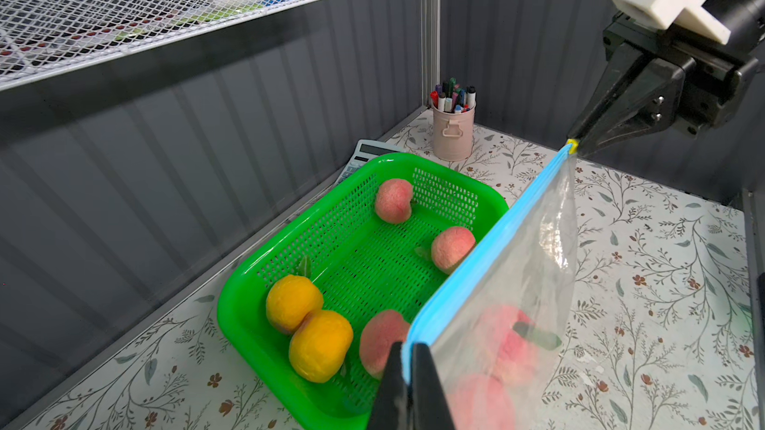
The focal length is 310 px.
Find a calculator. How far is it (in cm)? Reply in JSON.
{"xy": [365, 149], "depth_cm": 70.4}
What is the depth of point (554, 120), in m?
0.756
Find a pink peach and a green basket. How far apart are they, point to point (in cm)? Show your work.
Pink peach: at (396, 190), depth ≈ 53.7 cm
Green basket: at (372, 275), depth ≈ 50.6 cm
Difference in the image plane ≈ 13.4 cm
Depth difference = 53.7 - 50.6 = 3.1 cm
Straight-line distance = sqrt(difference in the image plane^2 + depth difference^2) = sqrt(13.4^2 + 3.1^2) = 13.8 cm
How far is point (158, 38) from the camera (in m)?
0.291
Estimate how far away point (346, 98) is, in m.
0.682
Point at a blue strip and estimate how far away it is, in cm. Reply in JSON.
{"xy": [440, 310], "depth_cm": 10.1}
